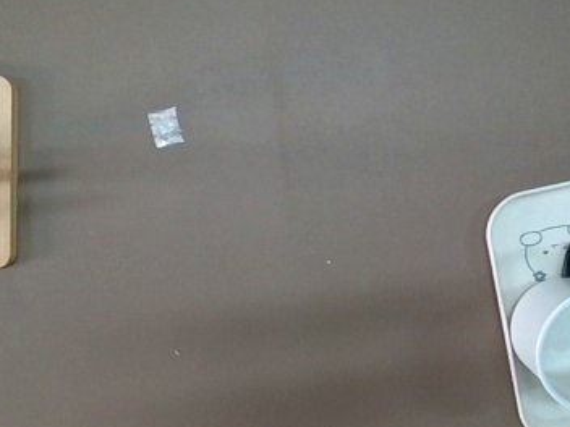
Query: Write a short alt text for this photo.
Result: Brown surface with a shiny scrap, wooden edge and white tray
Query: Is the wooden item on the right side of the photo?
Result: No, the wooden item is at the left edge.
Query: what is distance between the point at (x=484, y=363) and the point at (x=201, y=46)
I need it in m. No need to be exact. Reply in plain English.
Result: They're about 0.36 m apart.
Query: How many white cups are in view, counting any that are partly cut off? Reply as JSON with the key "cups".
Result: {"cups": 1}
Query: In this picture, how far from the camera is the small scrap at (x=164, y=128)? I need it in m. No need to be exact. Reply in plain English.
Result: Roughly 0.54 m from the viewpoint.
